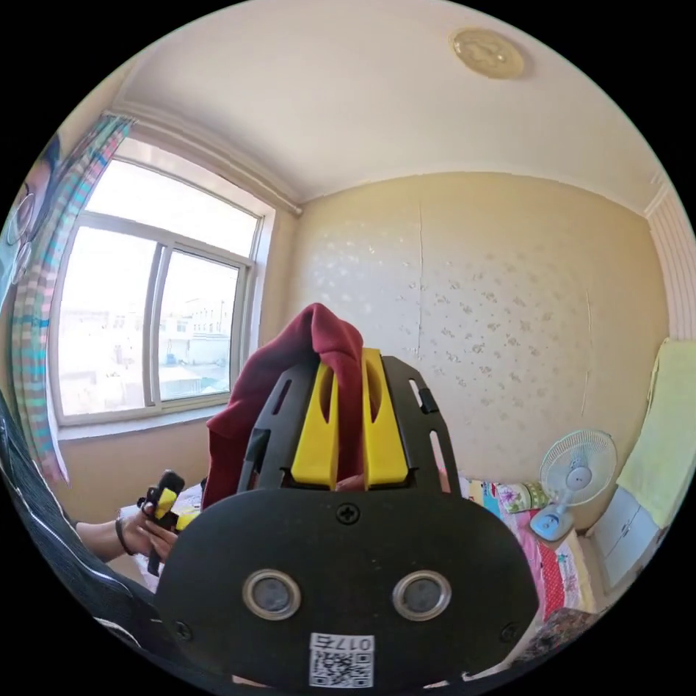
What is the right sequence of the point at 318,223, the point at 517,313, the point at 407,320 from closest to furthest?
the point at 517,313 → the point at 407,320 → the point at 318,223

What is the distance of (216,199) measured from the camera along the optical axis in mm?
1458

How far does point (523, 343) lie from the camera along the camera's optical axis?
0.97m

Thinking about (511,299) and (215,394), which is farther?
(215,394)

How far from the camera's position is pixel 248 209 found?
5.856 ft

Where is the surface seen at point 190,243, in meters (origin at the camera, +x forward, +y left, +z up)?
(1.274, 1.301, 0.879)

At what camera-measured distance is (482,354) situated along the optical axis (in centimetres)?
111.2

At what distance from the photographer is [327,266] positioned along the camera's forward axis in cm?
180.0

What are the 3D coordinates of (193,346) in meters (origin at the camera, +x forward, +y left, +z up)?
(1.410, 1.276, 0.025)

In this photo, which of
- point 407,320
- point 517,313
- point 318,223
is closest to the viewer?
point 517,313

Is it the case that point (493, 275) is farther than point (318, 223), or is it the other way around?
point (318, 223)

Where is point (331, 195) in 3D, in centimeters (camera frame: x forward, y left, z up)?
(185.8, 17.5, 163.8)

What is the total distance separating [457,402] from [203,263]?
7.443ft

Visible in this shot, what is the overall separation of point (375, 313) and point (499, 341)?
89.0 cm

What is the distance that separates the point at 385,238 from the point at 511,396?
1456mm

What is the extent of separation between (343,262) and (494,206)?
51.93 inches

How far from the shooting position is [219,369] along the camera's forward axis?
5.263ft

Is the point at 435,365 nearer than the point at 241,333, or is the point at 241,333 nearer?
the point at 435,365

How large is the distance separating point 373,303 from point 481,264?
83.0 cm

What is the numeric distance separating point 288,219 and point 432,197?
5.046ft

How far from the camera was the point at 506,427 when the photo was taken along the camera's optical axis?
39.44 inches

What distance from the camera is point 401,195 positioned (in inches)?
57.37

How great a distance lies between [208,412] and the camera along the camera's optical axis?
1.37 m
